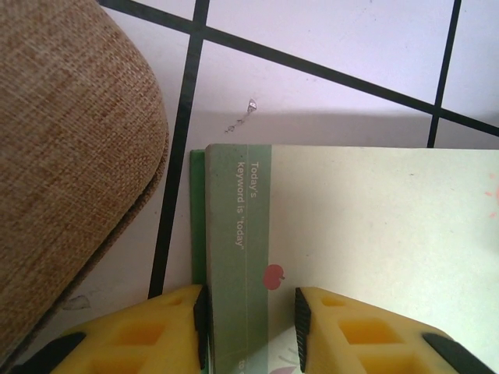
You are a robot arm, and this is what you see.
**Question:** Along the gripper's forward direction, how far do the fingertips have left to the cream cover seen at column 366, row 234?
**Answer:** The forward offset of the cream cover seen at column 366, row 234 from the gripper's fingertips along the gripper's pointing direction is 1.2 centimetres.

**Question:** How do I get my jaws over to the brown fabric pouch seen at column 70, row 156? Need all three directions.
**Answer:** Reaching the brown fabric pouch seen at column 70, row 156 means the fingers travel 3.1 centimetres left, 5.4 centimetres up and 2.1 centimetres back.

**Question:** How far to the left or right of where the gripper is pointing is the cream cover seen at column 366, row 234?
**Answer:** Compared with the fingertips, the cream cover seen at column 366, row 234 sits off to the side by 3.6 centimetres right.

